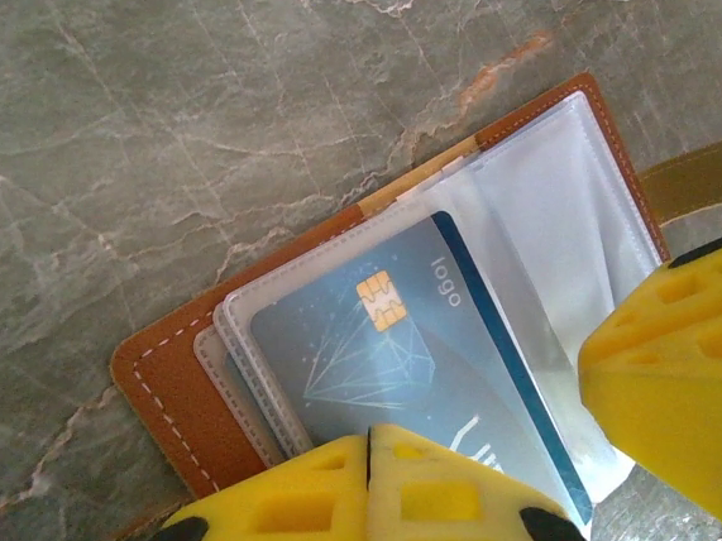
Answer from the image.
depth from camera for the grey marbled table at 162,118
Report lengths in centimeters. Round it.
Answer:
9
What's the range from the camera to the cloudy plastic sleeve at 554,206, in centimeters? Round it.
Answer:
14
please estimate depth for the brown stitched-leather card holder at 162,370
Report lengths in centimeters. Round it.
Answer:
8
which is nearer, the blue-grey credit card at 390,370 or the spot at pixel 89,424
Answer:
spot at pixel 89,424
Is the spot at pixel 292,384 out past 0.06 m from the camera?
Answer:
Yes.
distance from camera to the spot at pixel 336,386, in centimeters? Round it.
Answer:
10
